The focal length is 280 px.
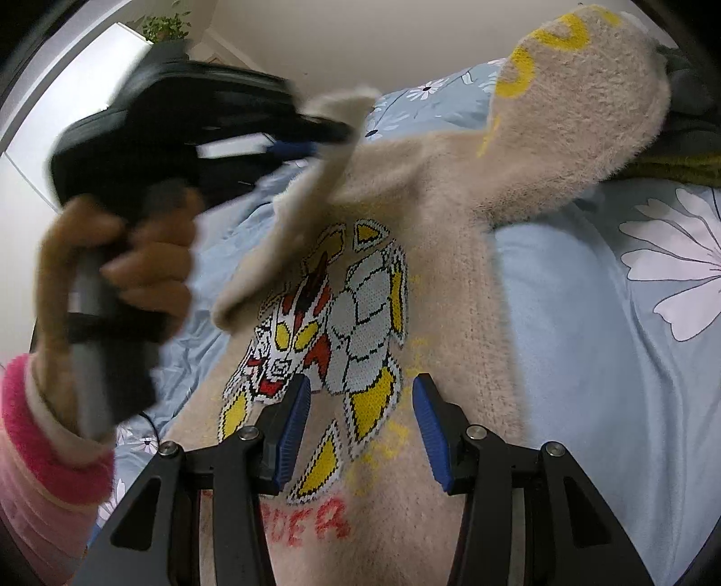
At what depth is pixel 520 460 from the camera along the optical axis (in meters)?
0.067

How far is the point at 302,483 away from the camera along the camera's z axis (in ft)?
0.480

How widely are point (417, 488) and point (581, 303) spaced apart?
122 millimetres

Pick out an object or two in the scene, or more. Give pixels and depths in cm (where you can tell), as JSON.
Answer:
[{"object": "white wardrobe", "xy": [58, 112]}, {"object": "beige fuzzy sweater", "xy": [441, 252], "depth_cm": 17.0}, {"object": "blue flowered bed cover", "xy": [586, 315], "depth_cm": 10.6}, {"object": "sleeve", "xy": [288, 234], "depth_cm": 30.8}]

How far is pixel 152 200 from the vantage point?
88mm

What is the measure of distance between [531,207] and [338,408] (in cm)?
17.7

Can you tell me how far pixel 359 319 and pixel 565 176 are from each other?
0.568ft

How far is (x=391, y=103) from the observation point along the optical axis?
0.700 meters

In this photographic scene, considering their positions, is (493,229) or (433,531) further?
(493,229)

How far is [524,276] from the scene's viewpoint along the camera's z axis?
132 mm

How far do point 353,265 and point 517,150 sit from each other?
16.4 cm

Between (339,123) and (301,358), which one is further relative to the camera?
(301,358)

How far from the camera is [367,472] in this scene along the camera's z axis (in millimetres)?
127

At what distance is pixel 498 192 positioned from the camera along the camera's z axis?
15.3cm

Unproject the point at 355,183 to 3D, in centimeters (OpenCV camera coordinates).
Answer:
(-0.6, -13.5, 27.4)

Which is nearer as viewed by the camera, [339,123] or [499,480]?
[499,480]

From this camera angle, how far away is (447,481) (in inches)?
2.62

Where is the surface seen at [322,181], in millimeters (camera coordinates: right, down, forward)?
(-43, -143, 284)
